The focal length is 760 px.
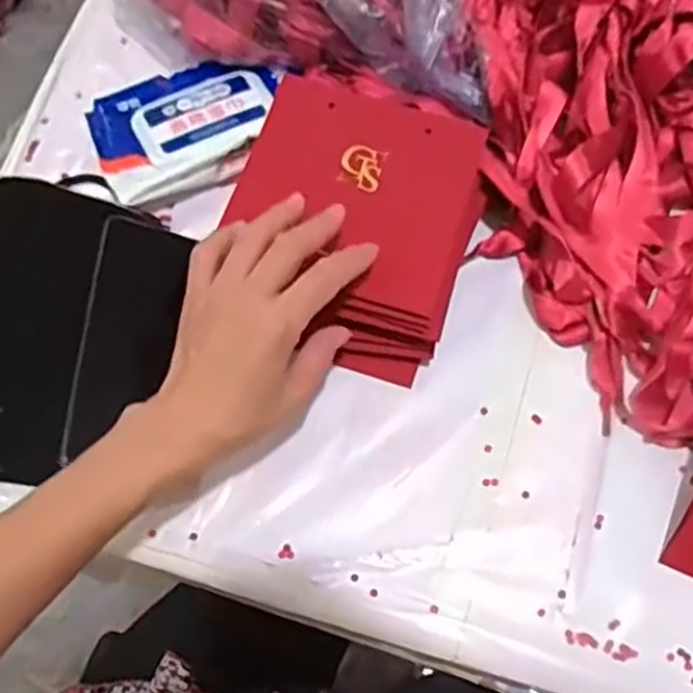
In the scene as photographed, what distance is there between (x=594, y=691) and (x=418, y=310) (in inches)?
9.95

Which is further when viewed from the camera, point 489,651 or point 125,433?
point 489,651

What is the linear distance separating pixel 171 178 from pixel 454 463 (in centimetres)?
27.1

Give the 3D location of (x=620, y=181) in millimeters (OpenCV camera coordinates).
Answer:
(181, -107, 509)

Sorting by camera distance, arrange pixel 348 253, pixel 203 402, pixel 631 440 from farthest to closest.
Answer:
pixel 631 440, pixel 348 253, pixel 203 402

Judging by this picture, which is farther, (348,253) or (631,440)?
(631,440)

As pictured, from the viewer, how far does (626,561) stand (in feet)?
1.504

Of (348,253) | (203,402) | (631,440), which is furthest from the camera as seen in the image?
(631,440)

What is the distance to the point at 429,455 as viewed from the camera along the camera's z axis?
487mm

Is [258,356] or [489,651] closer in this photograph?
[258,356]

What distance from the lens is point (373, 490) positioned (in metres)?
0.483

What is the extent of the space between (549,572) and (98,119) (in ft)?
1.422

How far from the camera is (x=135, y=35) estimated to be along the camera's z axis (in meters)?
0.615

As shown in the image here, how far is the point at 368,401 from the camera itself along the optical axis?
500 mm

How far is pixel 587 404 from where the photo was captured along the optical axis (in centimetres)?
49.2

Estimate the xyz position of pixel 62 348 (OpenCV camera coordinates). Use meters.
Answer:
(-0.183, 0.003, 0.505)

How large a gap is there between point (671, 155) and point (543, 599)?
1.050ft

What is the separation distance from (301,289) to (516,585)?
0.225 meters

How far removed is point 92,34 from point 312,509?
1.287 feet

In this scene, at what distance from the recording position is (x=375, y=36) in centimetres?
53.1

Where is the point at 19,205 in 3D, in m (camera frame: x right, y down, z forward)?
(-0.207, -0.087, 0.506)

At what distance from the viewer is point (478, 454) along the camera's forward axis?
0.485 m

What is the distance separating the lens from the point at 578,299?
0.494m
